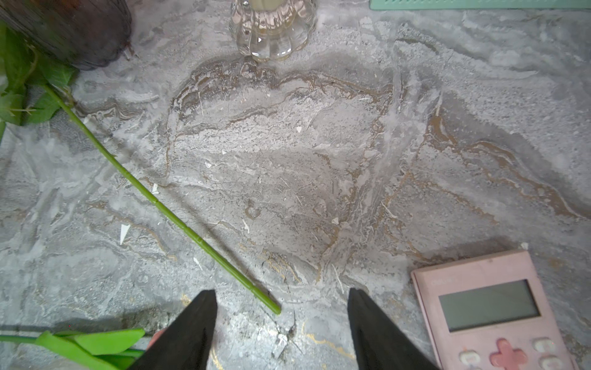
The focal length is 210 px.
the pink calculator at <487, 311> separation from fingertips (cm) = 15.5
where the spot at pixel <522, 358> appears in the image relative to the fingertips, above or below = below
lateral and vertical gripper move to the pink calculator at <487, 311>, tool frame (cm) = 14.2 to the right; 5.2 down
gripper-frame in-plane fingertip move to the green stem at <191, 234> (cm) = 8.1 to the left; 3.0 down
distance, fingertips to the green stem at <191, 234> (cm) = 11.6
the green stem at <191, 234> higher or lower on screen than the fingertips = higher
